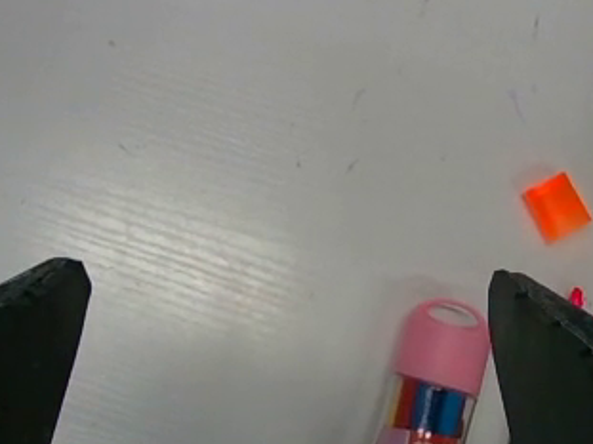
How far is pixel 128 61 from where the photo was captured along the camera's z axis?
390mm

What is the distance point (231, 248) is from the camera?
1.250 feet

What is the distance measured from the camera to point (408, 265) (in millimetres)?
388

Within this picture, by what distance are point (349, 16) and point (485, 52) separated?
0.08 m

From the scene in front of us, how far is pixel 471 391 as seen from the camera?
344 mm

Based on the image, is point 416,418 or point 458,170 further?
point 458,170

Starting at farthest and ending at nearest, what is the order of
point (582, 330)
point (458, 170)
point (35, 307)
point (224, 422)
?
point (458, 170)
point (224, 422)
point (35, 307)
point (582, 330)

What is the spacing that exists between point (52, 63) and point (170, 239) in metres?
0.11

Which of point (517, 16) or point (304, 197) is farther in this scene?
point (517, 16)

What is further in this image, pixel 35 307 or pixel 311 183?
pixel 311 183

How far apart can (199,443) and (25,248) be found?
0.13 meters

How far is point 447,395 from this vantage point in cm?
34.5

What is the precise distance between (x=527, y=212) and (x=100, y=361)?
232mm

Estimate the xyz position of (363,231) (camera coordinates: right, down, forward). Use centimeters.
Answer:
(3.5, 0.5, 38.8)

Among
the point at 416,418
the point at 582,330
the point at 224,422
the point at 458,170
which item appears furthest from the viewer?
the point at 458,170

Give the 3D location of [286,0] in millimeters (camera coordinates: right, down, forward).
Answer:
(-5, -120, 402)

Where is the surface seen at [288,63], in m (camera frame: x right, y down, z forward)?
(-0.004, -0.084, 0.398)

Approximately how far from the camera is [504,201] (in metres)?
0.40

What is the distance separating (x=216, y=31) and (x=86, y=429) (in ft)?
0.69

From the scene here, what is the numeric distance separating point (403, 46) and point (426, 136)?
0.05 metres

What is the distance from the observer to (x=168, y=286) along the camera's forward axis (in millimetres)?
376

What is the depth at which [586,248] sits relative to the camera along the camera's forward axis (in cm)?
39.8

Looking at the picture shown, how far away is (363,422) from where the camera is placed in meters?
0.38
